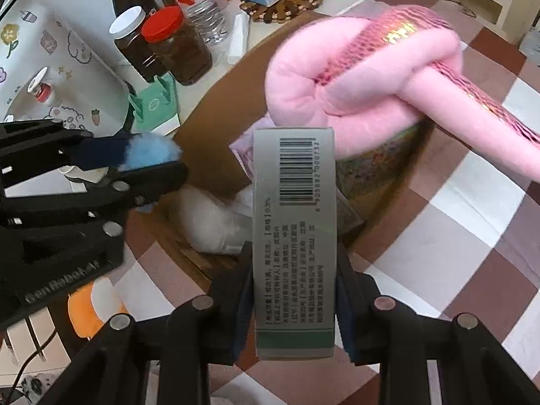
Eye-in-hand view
If the arm swaps the places of the pompom and the barcode, which way does the pompom travel in the image, left or right?

right

To crop the pompom out of this picture while leaving the barcode in, which edge, left or right, should the crop come from?

left

Would the pompom need a longer hook than the barcode to pull it in to the camera?

yes

With focus locked on the pompom, does the barcode sit behind the focus or in front of the focus?

in front of the focus

